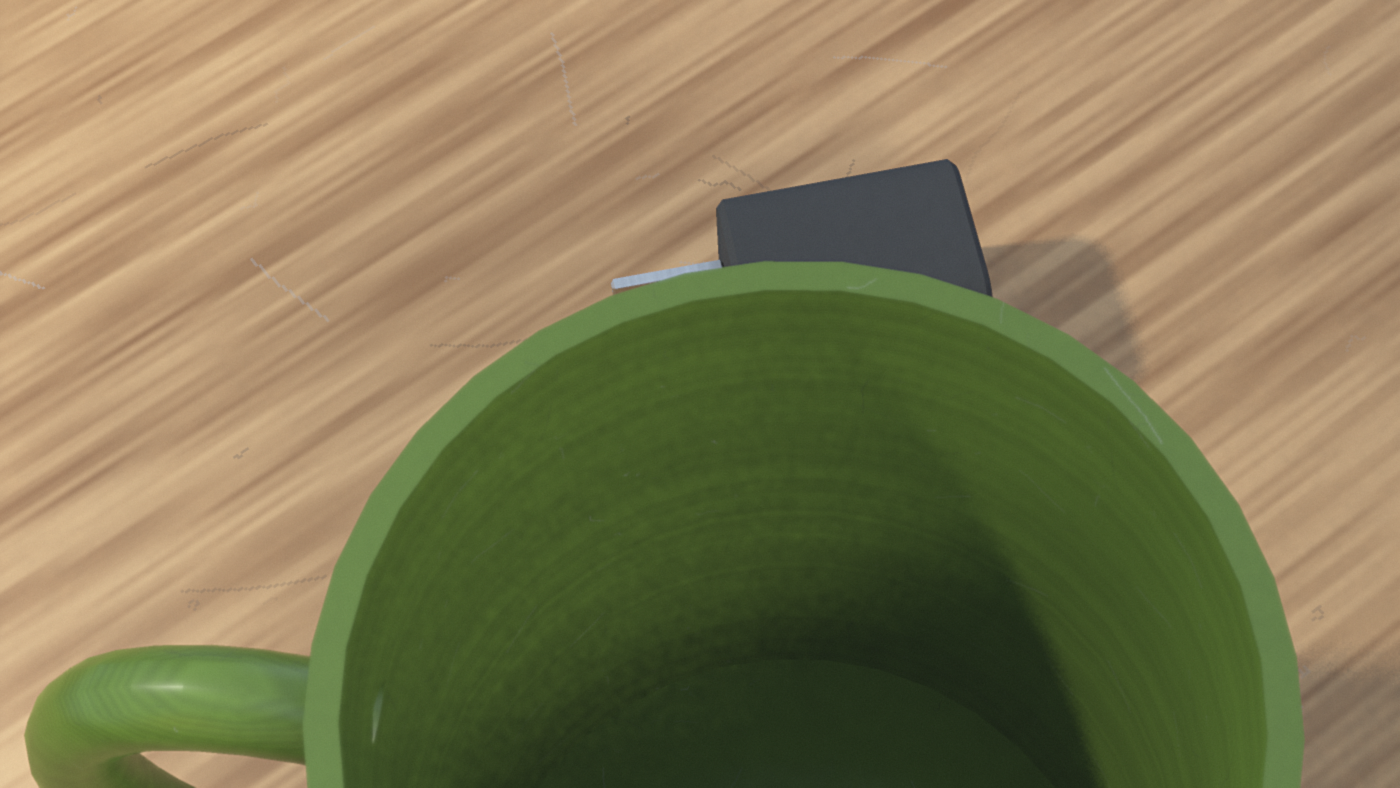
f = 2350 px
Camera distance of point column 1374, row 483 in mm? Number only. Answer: 313
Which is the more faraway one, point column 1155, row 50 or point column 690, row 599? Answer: point column 1155, row 50
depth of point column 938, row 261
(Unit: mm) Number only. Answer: 299
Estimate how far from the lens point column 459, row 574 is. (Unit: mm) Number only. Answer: 229
